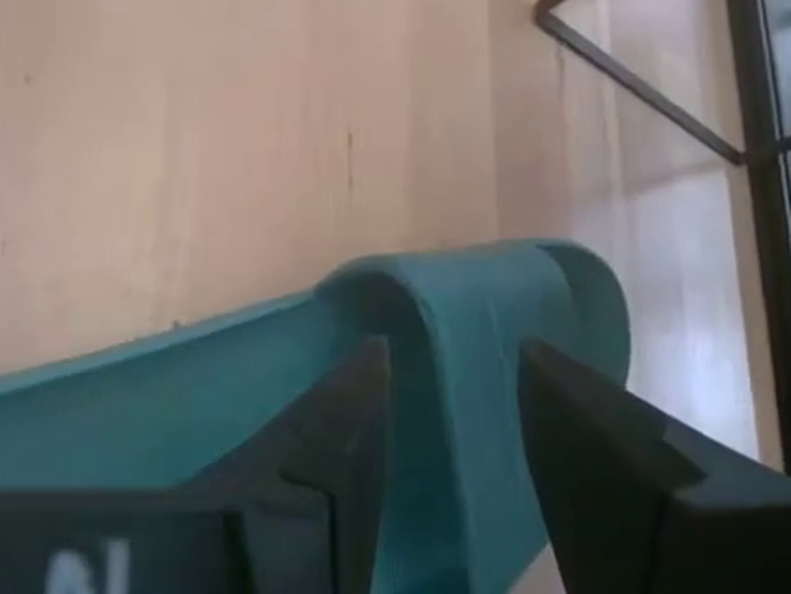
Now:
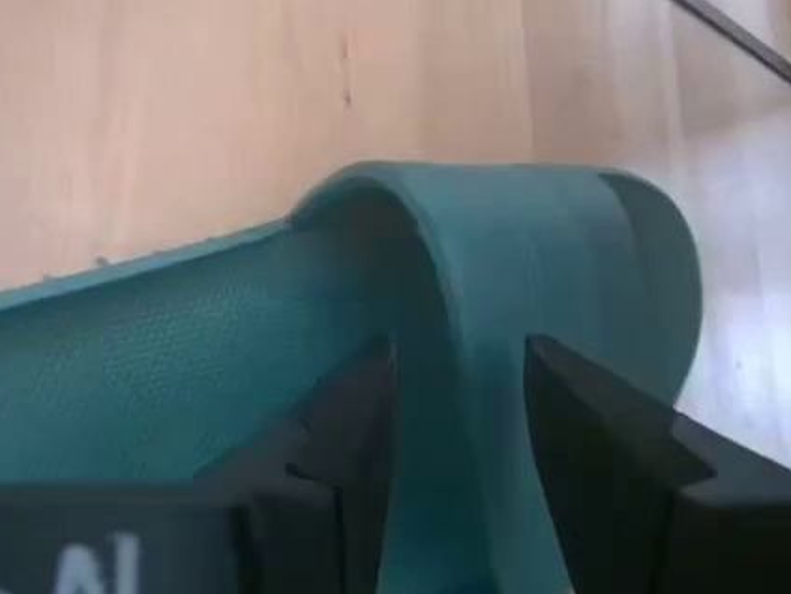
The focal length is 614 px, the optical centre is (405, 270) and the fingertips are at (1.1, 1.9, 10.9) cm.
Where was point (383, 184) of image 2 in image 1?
[382, 269]
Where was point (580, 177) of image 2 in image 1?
[530, 251]
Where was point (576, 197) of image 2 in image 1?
[527, 267]
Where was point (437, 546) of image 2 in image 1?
[426, 542]
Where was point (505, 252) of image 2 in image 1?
[475, 314]
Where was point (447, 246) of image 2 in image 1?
[433, 313]
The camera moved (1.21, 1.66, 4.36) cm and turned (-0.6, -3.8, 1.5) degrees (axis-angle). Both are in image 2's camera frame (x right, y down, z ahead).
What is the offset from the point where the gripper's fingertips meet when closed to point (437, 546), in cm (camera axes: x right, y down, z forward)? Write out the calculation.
Same point in image 1: (426, 542)
Lens distortion: small
With the camera's turn undone = (426, 542) rotated by (0.6, 3.8, -1.5) degrees = (474, 534)
Shift in x = 474 - 437 = 37 px
Pixels from centre = 474 - 405 = 69 px
Depth = (focal length * move right - pixels from centre * move ahead) / shift = (614 * 1.21 - 69 * 4.36) / 37 = (742.94 - 300.84) / 37 = 442.1 / 37 = 11.9 cm
Right of the camera = (x - centre x) * depth / focal length = (437 - 405) * 11.9 / 614 = 0.6 cm
Down from the camera = (y - centre y) * depth / focal length = (546 - 270) * 11.9 / 614 = 5.3 cm
Offset = (right, down, depth) - fingertips = (0.6, 5.3, 11.9) - (1.1, 1.9, 10.9) = (-0.5, 3.4, 1.0) cm
Between the fingers? no
